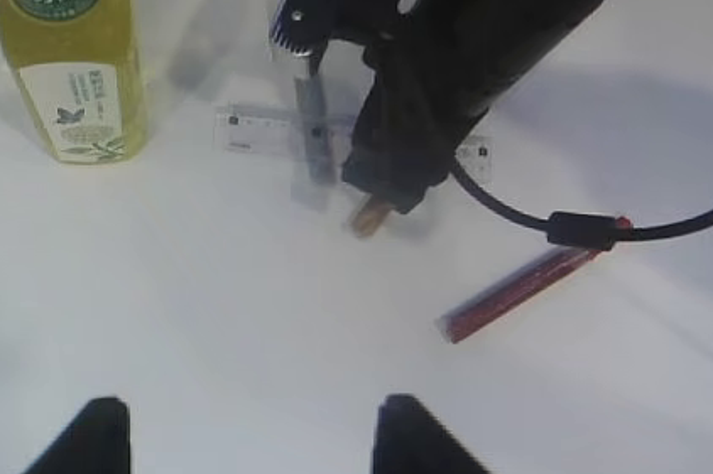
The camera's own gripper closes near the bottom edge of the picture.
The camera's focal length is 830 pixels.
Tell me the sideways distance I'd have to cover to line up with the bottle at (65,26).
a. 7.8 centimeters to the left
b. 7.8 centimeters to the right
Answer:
a
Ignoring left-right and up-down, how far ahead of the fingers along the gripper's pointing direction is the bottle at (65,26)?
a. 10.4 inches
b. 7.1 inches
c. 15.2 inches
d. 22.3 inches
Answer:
a
